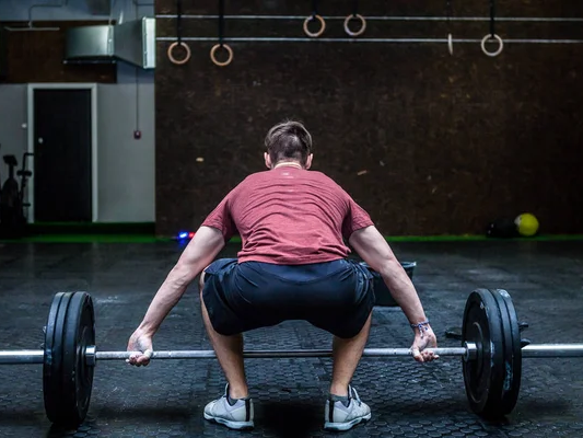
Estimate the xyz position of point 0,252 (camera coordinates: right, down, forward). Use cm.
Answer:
(-250, 29, 673)

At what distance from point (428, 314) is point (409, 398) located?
1477mm

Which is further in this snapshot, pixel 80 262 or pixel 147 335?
pixel 80 262

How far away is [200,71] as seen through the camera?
7.83 m

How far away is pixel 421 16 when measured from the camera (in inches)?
313

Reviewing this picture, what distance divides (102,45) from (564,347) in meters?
7.24

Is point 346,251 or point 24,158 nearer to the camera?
point 346,251

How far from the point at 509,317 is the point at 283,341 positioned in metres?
1.33

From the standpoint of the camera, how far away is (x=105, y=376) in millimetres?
2693

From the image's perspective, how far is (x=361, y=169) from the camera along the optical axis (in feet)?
26.3

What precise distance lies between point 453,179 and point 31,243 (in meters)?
4.28

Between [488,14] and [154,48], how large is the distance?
3.40 m

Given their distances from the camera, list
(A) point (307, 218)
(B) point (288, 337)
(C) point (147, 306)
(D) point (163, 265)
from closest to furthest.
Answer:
(A) point (307, 218) < (B) point (288, 337) < (C) point (147, 306) < (D) point (163, 265)

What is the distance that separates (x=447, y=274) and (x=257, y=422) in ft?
11.1

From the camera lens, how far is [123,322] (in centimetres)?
370

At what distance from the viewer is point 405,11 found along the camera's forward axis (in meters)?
7.95

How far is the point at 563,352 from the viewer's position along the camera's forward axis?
2.18 metres

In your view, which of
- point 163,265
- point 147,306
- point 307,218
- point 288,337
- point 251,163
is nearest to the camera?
point 307,218

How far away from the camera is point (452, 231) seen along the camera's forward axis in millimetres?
8160

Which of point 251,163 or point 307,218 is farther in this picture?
point 251,163

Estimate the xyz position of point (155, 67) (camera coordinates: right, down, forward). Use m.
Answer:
(-1.36, -1.51, 7.84)

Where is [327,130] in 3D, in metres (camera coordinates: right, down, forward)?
(0.36, -0.89, 7.95)

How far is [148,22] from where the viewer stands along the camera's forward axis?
8.14 metres
